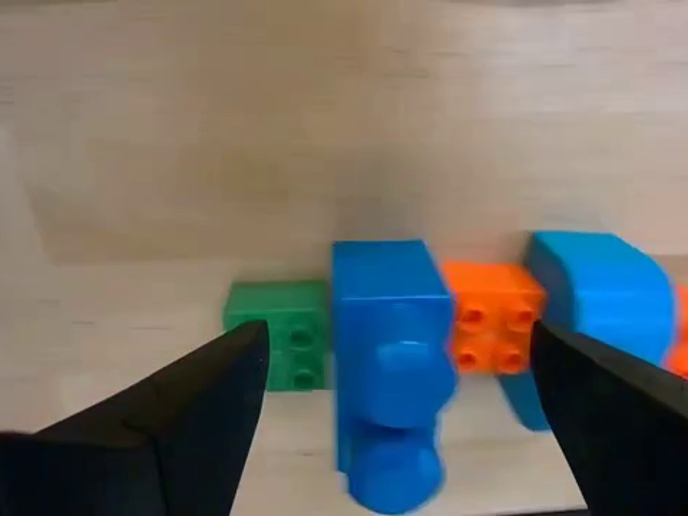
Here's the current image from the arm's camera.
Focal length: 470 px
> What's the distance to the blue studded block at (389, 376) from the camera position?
4.3 inches.
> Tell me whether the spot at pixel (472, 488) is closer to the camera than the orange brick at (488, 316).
No.
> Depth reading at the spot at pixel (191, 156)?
5.7 inches.
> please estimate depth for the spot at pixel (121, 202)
6.0 inches.
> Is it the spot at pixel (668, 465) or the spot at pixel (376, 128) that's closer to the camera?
The spot at pixel (668, 465).
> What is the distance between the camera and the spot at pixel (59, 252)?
6.3 inches.
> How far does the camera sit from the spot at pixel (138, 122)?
5.6 inches.
